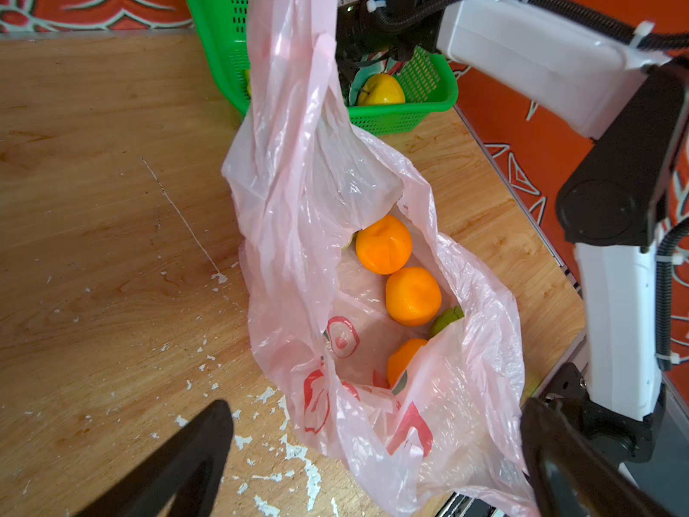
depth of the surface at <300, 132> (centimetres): 12.5
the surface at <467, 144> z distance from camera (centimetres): 58.2
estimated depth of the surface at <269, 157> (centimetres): 13.0
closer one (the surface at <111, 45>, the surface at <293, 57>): surface at <293, 57>
